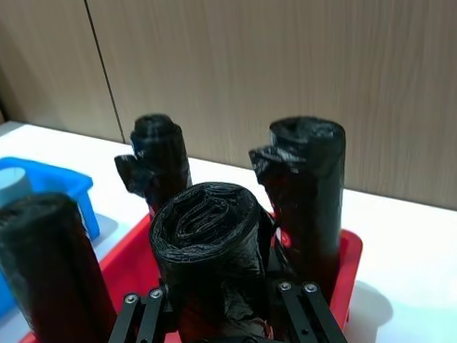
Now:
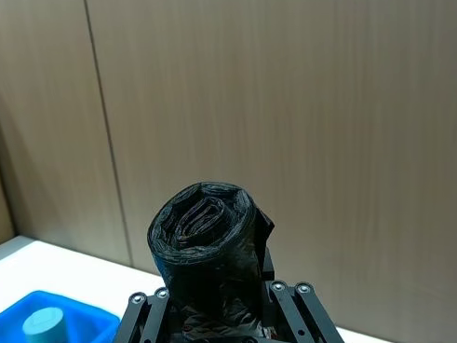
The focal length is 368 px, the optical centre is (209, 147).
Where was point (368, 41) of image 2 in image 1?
out of view
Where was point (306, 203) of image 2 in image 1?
[323, 30]
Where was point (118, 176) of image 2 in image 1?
[97, 33]
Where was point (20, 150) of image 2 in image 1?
out of view
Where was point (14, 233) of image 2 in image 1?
[4, 119]
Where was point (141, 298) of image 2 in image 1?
on the gripper
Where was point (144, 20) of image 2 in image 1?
out of view
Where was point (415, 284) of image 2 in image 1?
out of view
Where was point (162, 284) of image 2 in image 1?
hidden
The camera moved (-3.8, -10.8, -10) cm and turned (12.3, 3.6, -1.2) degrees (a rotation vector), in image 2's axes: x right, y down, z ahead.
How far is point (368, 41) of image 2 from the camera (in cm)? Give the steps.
Match in image 1: out of view, so can't triangulate
Depth by eye: about 39.9 cm
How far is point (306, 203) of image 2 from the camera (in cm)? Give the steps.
Match in image 1: (323, 30)
Lens distortion: small
With the camera's turn undone = (323, 30) rotated by (-12.3, -3.6, 1.2) degrees = (295, 116)
Disparity in y = 116 - 203 = -87 px
Pixels from centre = 116 - 147 = -31 px
Depth = (focal length * move down - pixels from centre * move ahead) / disparity = (368 * (-10.8) - (-31) * (-10)) / (-87) = (-3974.4 - 310) / (-87) = -4284.4 / (-87) = 49.2 cm
